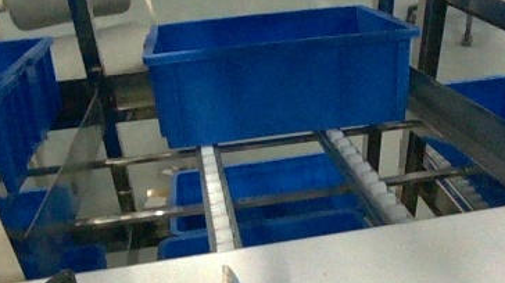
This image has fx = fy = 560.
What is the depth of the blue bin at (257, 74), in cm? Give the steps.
Physical span ≈ 44.3 cm
Opposite edges: (153, 88), (408, 56)
Apparent span = √((408 − 153)² + (88 − 56)²) = 257 px
Depth = focal length × physical span ÷ apparent span = 560 × 44.3 ÷ 257 = 96.5 cm
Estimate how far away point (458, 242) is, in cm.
57.2
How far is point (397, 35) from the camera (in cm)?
95.4
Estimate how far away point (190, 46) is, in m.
1.185
